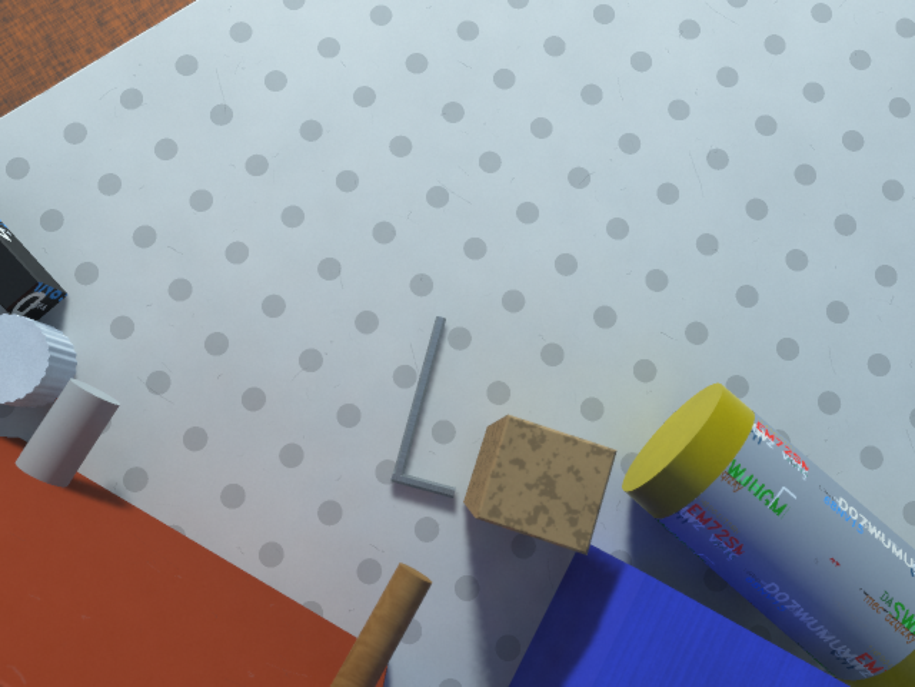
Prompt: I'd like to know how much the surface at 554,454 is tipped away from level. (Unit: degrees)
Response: around 0 deg

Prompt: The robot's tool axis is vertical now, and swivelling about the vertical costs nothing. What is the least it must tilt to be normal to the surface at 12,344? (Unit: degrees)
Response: around 0 deg

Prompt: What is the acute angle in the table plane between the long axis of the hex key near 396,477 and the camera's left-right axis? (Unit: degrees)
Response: around 75 deg

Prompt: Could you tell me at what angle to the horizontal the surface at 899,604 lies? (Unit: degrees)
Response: around 4 deg

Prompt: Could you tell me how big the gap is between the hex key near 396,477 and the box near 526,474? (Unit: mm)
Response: around 4 mm

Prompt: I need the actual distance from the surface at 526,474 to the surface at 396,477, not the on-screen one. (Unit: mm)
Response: around 92 mm

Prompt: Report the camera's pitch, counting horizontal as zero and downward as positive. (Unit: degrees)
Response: around 81 deg

